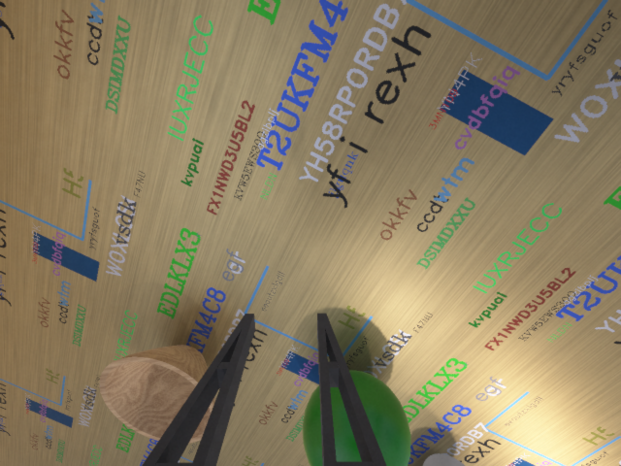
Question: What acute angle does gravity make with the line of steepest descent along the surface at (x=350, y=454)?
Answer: 54°.

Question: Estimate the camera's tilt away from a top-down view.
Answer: 23°.

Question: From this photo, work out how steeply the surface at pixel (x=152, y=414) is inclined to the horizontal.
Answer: 58°.

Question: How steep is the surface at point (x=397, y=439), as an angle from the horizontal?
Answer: 63°.

